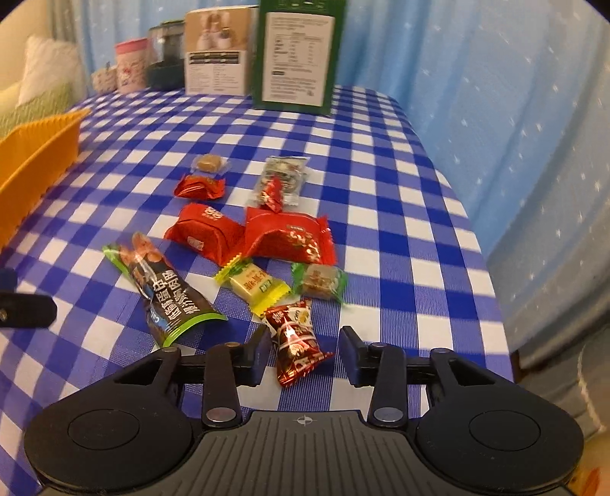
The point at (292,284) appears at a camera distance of 19.9 cm.
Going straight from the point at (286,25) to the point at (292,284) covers 36.7 cm.
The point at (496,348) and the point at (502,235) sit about 79.2 cm from each other.
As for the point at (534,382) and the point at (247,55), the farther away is the point at (534,382).
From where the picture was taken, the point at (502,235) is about 76.6 cm away.
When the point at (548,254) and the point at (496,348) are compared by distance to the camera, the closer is the point at (496,348).
